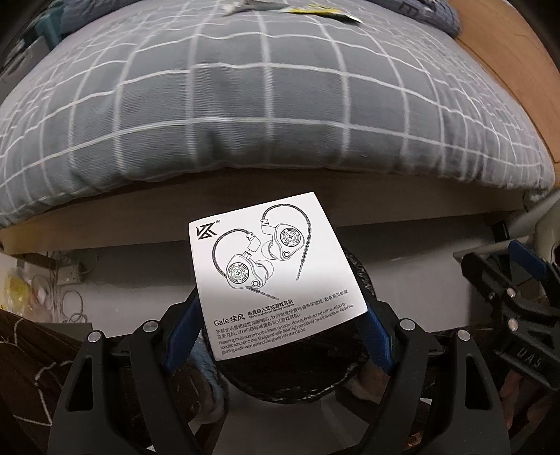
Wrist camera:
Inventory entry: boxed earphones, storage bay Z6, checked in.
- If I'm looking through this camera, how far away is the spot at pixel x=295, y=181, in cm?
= 20.1
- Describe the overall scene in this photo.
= A gripper with two dark jaws holds a white box printed with drawings of earphones above a bin lined with a black bag. Behind it is a bed with a grey checked cover and a wooden frame. Dark fabric and other items are partly visible around the edges.
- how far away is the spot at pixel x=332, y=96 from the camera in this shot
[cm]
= 11.0
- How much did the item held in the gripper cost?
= Can't tell from the photo.
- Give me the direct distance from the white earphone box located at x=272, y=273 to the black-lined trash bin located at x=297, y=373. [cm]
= 31.5
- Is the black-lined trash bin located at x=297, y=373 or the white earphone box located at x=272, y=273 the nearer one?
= white earphone box
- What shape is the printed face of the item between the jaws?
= Roughly rectangular.
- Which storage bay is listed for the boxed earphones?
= The boxed earphones are listed in storage bay Z6.
